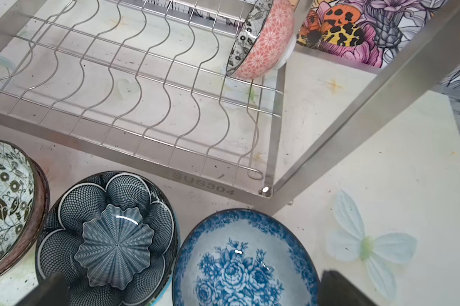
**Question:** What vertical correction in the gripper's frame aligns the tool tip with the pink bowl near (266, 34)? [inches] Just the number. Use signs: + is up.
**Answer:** 2.2

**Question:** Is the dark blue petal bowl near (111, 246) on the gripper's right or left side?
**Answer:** left

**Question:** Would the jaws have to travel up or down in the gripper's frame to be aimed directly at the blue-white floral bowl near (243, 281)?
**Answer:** down

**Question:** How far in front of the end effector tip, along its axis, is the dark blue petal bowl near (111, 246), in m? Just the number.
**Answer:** 0.125

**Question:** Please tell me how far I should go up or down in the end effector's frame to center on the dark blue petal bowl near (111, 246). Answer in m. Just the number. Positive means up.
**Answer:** -0.119

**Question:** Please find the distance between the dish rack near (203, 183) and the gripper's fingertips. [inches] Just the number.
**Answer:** 6.7

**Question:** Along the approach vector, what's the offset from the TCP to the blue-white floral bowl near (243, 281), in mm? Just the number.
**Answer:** 103

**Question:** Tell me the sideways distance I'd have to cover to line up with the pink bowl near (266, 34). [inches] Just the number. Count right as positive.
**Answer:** 3.3

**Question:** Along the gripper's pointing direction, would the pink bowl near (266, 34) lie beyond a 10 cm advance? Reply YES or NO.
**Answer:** YES.

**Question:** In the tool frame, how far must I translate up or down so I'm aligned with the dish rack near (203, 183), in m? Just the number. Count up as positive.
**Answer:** -0.071

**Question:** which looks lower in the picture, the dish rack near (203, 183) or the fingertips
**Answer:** The fingertips.

